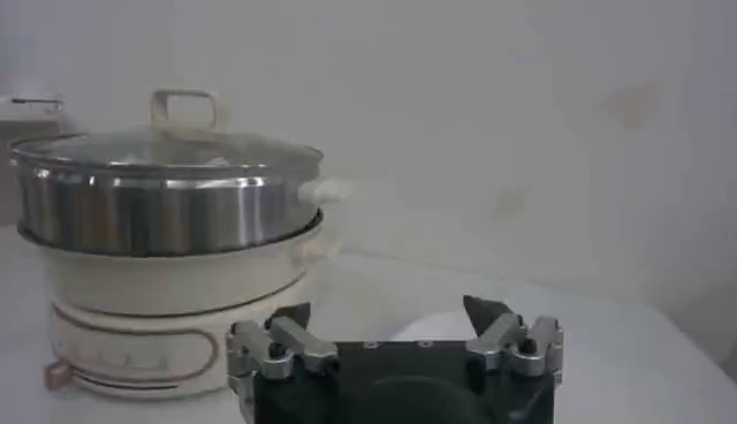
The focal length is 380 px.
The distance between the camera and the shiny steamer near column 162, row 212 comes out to 29.5 cm.
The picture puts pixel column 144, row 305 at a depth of 31.7 cm.
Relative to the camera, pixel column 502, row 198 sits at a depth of 65.3 cm.
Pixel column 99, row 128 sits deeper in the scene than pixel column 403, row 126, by 17.7 cm.
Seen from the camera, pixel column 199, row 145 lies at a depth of 35.5 cm.
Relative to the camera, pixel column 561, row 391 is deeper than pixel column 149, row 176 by 11.6 cm.
